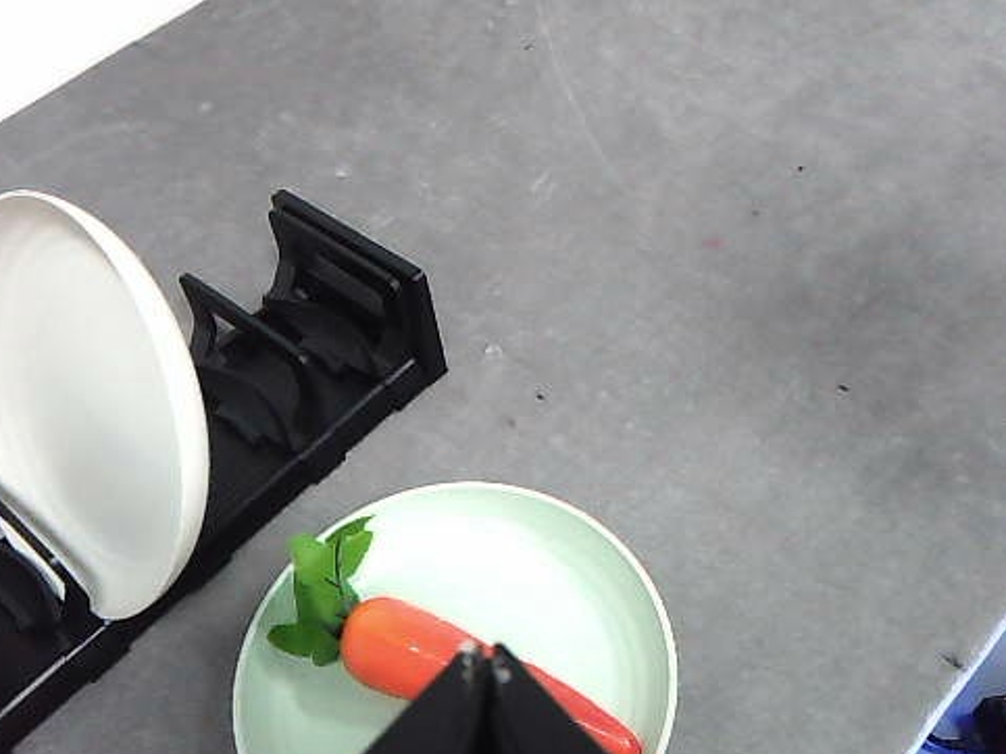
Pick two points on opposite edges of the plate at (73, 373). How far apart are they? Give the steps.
Physical size ≈ 19.9 cm
Edges: (19, 191), (136, 611)
Size in the image = √((136 - 19)² + (611 - 191)²) = 436 px
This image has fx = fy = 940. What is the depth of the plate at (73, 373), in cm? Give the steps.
Depth = focal length × physical size / size in the image = 940 × 19.9 / 436 = 42.9 cm
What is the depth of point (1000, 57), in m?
0.649
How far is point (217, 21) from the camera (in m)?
0.796
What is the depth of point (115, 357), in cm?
45.1
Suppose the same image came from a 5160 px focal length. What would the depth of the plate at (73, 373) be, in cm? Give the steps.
Depth = focal length × physical size / size in the image = 5160 × 19.9 / 436 = 235.5 cm
